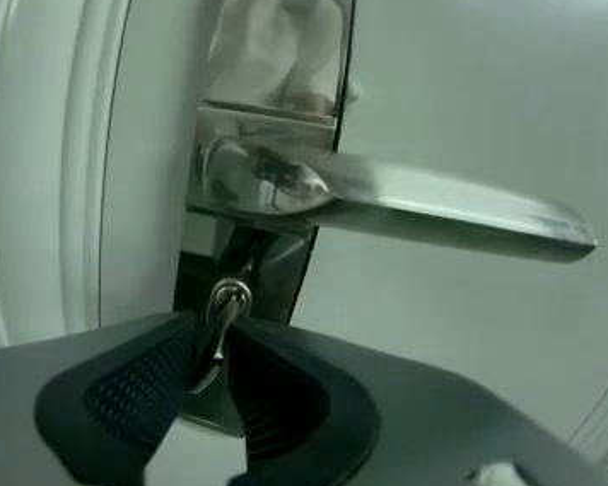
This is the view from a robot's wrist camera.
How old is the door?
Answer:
The photo can't show how old the door is.
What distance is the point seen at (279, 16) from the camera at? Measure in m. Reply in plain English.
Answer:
The point seen at (279, 16) appears at a camera distance of 0.090 meters.
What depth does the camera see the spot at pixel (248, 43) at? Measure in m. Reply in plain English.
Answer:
Looking through the camera, the spot at pixel (248, 43) is about 0.093 meters away.
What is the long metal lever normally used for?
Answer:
Opening a door
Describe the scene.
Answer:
A close-up shows a shiny metal door handle on a pale door, with its lever pointing to the right. Below the lever, two dark, textured gripper fingers are closed around a small metal piece with a ring at the backplate.
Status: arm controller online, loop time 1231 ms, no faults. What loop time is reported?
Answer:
The reported loop time is 1231 ms.
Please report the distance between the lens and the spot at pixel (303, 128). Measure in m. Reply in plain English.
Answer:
The distance from the camera to the spot at pixel (303, 128) is 0.108 meters.
